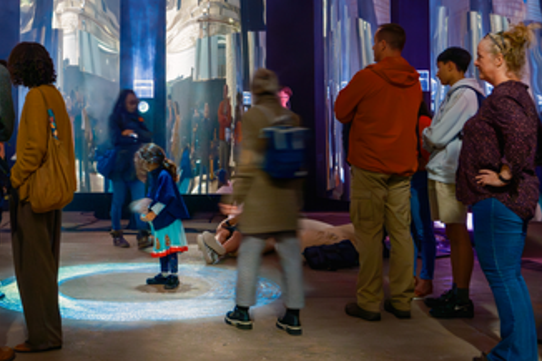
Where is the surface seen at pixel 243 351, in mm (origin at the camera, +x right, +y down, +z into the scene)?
(-155, 855, 3491)

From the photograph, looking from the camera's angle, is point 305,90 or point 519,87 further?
point 305,90

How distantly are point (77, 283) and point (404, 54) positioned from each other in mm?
5650

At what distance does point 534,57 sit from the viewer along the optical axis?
255 inches

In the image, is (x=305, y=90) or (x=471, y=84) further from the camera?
(x=305, y=90)

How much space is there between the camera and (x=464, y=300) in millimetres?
4422

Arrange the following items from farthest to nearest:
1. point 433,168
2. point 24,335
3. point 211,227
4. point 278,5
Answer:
point 278,5
point 211,227
point 433,168
point 24,335

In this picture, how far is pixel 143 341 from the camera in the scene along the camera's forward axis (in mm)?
3564

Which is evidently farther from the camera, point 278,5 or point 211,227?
point 278,5

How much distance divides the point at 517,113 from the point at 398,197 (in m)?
1.13

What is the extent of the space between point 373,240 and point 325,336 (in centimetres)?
66

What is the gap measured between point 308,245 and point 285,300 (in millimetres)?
2346

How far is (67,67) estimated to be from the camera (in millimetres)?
8754

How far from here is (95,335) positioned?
3.63 meters

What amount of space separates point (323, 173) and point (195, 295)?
18.1 ft

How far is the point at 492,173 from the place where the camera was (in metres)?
3.18

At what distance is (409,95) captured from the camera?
4.13 metres

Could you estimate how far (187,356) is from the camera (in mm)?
3354

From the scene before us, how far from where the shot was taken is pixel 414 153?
13.7 feet

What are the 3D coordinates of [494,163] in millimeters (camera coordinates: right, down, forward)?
(975, -87, 3202)

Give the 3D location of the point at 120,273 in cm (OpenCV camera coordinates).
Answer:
(-122, 75, 534)

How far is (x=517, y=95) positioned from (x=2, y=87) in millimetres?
2378

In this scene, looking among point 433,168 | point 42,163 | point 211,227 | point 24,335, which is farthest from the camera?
point 211,227
